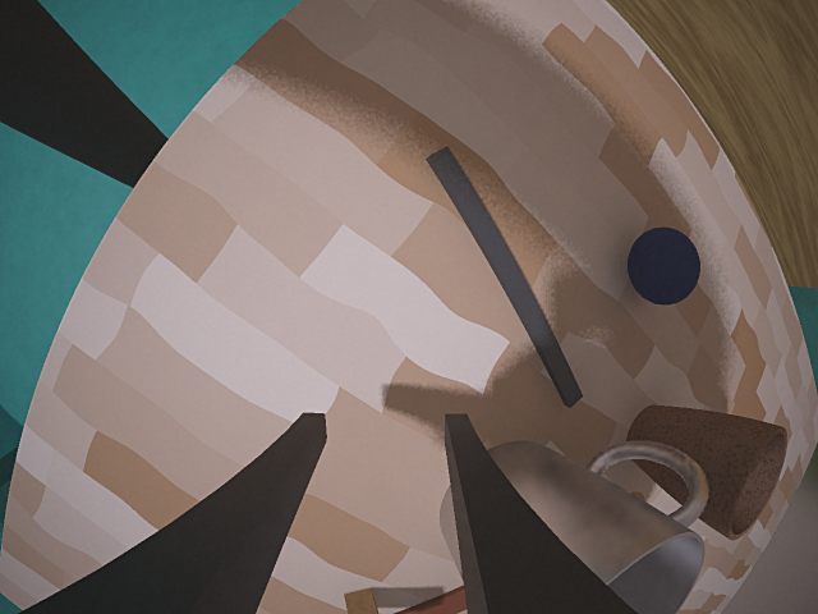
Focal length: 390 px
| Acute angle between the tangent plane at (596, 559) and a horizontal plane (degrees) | 90 |
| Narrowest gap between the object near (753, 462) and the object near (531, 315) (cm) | 6 |
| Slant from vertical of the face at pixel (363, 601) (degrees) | 0 |
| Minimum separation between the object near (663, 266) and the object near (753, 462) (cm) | 7 |
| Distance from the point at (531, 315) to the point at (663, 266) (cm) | 7 |
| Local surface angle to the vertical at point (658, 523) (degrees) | 0 |
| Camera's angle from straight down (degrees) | 16 |
